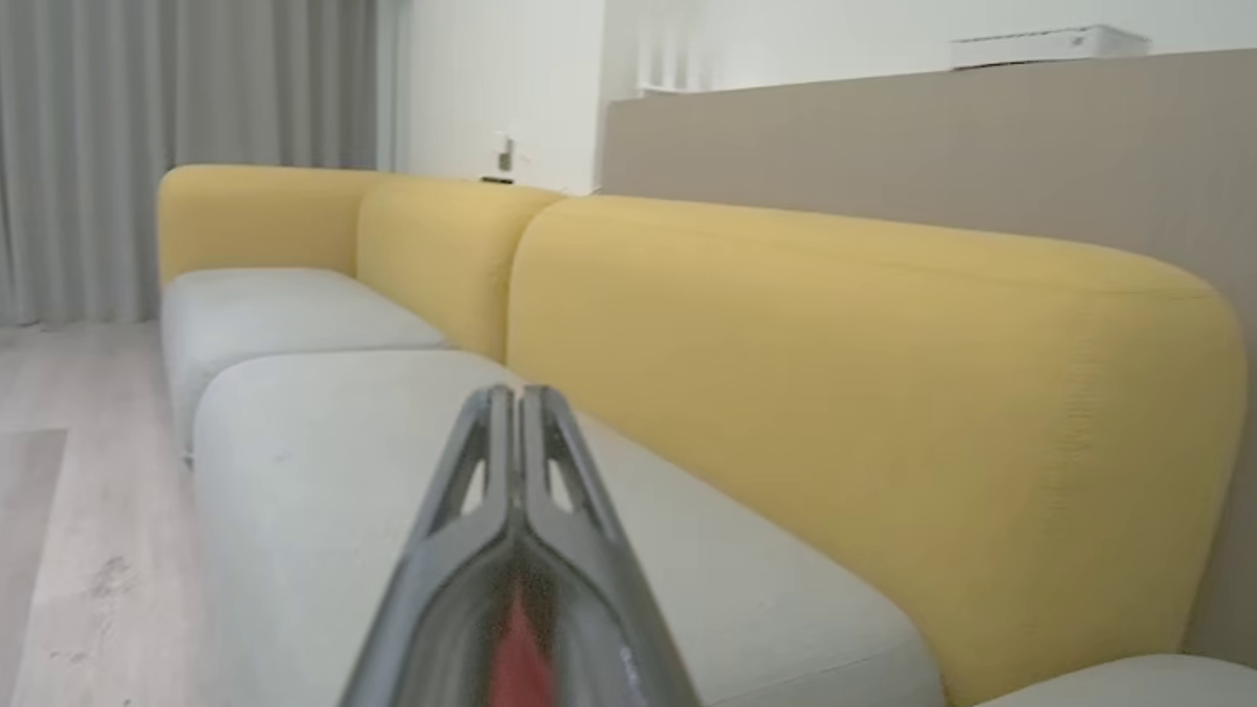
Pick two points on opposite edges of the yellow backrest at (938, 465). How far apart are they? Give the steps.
Physical span ≈ 70.7 cm
Edges: (621, 431), (1223, 497)
Span in the image = sqrt((1223 - 621)^2 + (497 - 431)^2) = 606 px
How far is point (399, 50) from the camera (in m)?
3.137
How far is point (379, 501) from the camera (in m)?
0.856
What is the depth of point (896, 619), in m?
0.748
